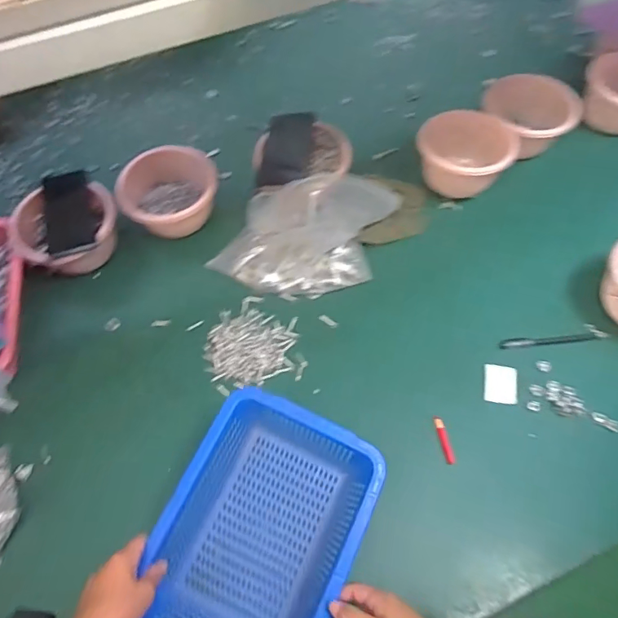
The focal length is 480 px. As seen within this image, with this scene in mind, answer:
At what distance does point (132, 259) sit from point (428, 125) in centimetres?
52.9

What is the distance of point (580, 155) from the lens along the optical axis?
856mm

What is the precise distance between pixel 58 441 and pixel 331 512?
0.376 m

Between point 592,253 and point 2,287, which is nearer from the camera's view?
point 2,287

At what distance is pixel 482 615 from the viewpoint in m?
0.530

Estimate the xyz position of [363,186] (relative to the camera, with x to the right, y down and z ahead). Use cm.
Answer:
(8.2, -18.7, 72.5)

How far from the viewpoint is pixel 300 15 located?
1.041m

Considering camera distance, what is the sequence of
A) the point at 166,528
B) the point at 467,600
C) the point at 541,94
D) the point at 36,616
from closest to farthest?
the point at 36,616, the point at 166,528, the point at 467,600, the point at 541,94

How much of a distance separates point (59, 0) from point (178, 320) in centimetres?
46.4

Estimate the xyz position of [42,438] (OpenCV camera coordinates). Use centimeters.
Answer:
(-36.0, 17.4, 64.0)

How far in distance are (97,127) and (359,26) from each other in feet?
1.923

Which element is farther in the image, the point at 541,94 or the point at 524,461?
the point at 541,94

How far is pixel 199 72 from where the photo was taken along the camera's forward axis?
964 millimetres

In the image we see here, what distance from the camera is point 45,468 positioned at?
0.619m

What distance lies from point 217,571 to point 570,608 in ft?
3.066

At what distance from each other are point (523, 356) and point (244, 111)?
27.01 inches

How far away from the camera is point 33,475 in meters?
0.614

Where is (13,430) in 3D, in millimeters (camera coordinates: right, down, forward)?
(-411, 168, 656)

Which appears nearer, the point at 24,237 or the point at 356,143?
the point at 24,237

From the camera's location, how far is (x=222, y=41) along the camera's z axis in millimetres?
999

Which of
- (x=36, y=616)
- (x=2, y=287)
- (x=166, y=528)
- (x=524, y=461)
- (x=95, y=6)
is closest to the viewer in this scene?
(x=95, y=6)

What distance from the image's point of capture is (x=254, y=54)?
3.259 ft

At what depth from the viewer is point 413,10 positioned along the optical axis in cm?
105.1
